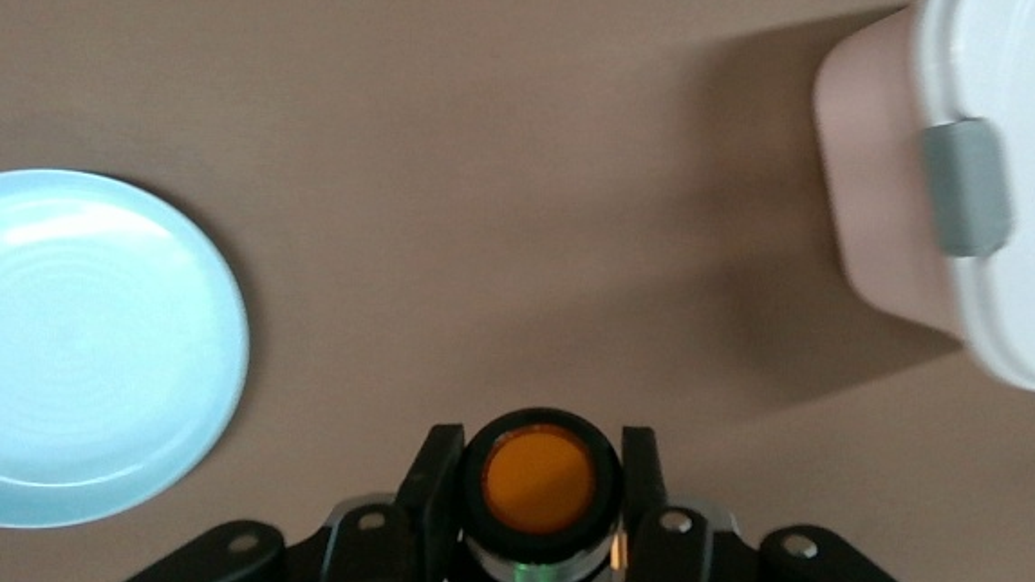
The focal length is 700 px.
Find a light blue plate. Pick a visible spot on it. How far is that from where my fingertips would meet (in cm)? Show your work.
Where the fingertips would meet: at (539, 489), depth ≈ 16.4 cm
Light blue plate: at (121, 308), depth ≈ 37.5 cm
Forward = object depth - fingertip depth = 37.5 - 16.4 = 21.1 cm
Right of the fingertips ≈ -23.9 cm
Down from the fingertips ≈ -1.7 cm
Straight-line distance = √(forward² + right² + down²) = √(21.1² + (-23.9)² + (-1.7)²) = 31.9 cm
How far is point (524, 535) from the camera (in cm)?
12.8
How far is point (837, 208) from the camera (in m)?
0.469
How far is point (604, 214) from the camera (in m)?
0.446
